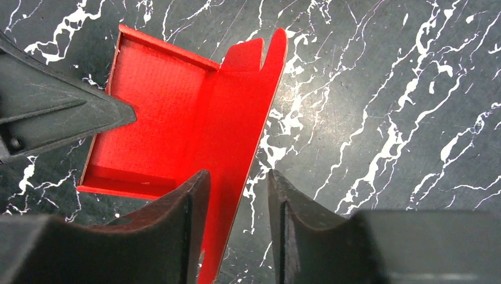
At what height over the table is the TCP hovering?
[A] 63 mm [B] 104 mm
[B]

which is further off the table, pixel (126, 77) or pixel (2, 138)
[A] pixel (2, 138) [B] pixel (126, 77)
[A]

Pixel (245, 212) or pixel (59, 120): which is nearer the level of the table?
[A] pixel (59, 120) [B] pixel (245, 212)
[B]

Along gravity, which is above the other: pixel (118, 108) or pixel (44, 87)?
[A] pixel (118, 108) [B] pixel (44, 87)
[B]

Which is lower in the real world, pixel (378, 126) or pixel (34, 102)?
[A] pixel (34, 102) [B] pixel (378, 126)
[B]

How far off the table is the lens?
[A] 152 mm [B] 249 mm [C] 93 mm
[B]

